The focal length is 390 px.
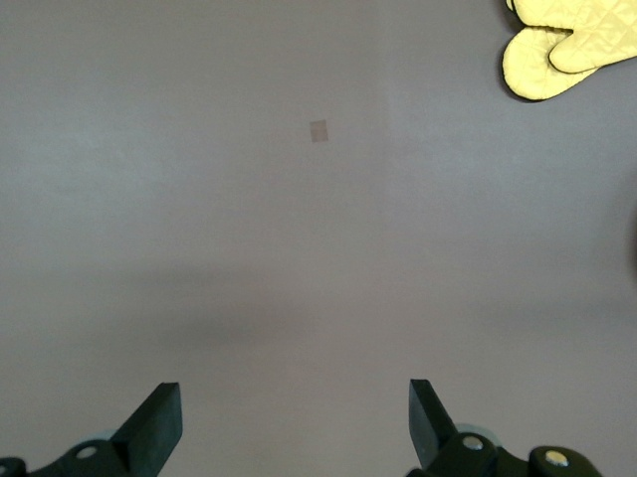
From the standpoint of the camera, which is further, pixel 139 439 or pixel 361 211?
pixel 361 211

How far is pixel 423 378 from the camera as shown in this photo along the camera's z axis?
58.9cm

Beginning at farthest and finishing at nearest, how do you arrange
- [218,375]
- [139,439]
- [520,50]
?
1. [218,375]
2. [520,50]
3. [139,439]

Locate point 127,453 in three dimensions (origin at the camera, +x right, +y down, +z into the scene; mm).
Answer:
(-57, 62, 112)

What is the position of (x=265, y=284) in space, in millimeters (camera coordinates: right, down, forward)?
(-85, 63, 580)

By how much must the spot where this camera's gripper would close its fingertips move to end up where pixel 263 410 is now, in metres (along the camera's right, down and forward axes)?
(-0.082, 0.203, 0.440)

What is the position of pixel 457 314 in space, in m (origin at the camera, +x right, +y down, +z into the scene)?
(0.203, 0.108, 0.577)

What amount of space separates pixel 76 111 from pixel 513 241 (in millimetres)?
667

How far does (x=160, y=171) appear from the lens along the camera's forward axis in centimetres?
56.5

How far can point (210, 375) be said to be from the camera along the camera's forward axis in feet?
1.97

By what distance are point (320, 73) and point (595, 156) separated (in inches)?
16.06

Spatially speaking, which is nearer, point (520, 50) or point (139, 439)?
point (139, 439)

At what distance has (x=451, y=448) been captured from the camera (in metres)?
0.10

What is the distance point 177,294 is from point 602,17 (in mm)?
702

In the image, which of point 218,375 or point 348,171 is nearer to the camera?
point 348,171

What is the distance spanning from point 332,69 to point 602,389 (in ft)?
2.05

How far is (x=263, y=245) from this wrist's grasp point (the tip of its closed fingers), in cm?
42.0

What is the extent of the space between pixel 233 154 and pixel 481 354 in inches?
18.73

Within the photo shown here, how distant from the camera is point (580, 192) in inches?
21.66

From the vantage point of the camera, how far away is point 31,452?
2.051ft

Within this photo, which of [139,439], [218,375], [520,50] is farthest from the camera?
[218,375]

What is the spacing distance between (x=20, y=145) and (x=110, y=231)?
0.594 ft

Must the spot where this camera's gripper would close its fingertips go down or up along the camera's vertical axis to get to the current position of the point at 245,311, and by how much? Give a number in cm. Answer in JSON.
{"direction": "down", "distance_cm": 4.2}

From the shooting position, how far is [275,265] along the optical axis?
576mm

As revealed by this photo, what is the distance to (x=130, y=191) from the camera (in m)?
0.57

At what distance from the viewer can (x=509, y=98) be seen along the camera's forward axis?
53.9 centimetres

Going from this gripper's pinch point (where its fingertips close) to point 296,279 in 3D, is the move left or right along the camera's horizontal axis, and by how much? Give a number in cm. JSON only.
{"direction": "left", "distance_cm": 2.8}
